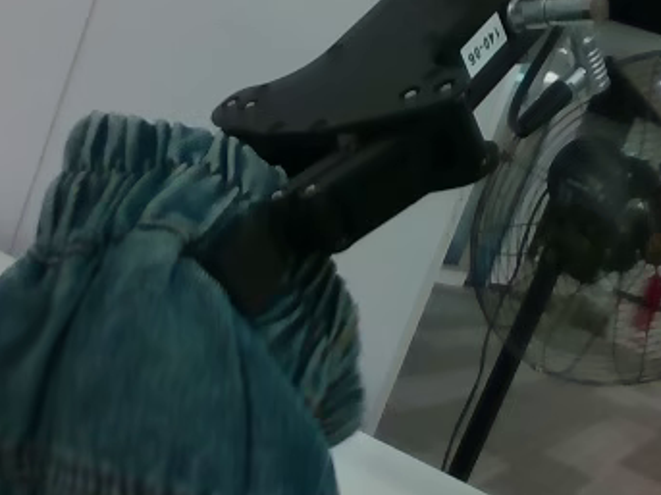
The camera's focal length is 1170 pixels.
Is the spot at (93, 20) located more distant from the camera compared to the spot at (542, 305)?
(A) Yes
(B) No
B
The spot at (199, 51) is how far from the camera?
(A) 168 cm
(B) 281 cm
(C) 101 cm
C
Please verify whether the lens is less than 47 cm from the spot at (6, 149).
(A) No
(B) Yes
A
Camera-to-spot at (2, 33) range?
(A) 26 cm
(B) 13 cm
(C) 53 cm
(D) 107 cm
D
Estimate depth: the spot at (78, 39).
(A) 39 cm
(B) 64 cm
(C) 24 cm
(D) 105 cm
D
